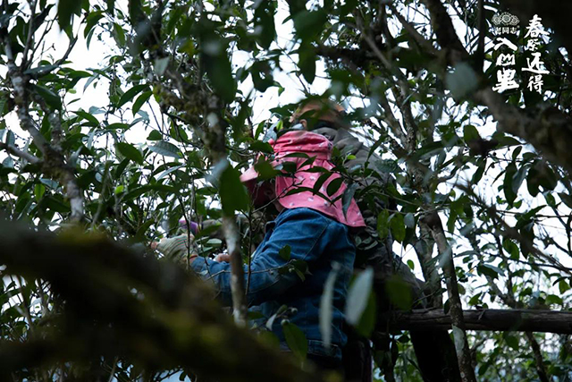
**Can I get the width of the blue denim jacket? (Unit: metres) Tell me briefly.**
The blue denim jacket: about 0.50 m.

